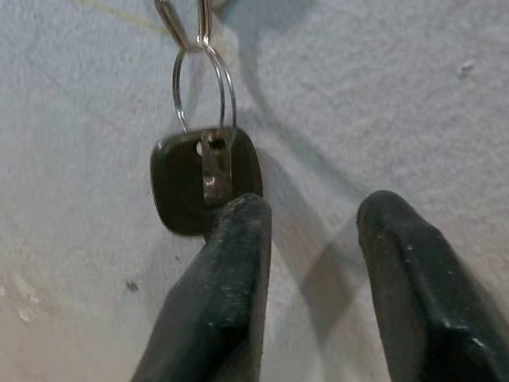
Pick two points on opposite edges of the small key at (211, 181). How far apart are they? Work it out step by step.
Actual size ~ 3.4 cm
Edge pixels: (153, 191), (259, 173)
Apparent size = sqrt((259 - 153)**2 + (191 - 173)**2) = 108 px
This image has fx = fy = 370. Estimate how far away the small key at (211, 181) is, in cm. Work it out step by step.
Distance = focal length * actual size / apparent size = 370 * 3.4 / 108 = 11.6 cm
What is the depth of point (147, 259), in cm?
16.0
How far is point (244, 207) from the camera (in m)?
0.110
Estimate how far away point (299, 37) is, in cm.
9.4
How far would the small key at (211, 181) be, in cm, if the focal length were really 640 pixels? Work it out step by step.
Distance = focal length * actual size / apparent size = 640 * 3.4 / 108 = 20.1 cm
